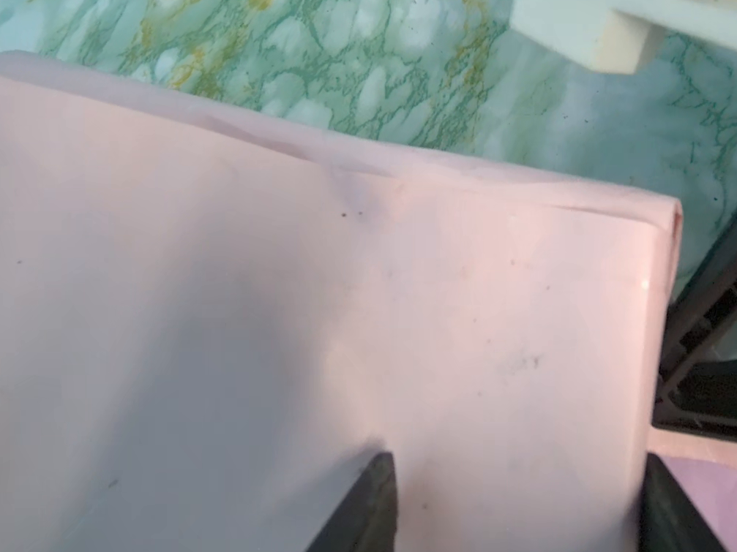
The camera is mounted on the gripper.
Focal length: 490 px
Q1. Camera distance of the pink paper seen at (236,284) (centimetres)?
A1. about 12.4 cm

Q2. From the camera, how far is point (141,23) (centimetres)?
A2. about 26.6 cm

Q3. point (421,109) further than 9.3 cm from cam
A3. yep

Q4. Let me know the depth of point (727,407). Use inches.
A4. about 4.5 in

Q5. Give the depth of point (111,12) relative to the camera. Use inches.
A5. about 10.9 in

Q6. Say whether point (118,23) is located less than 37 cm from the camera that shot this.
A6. yep

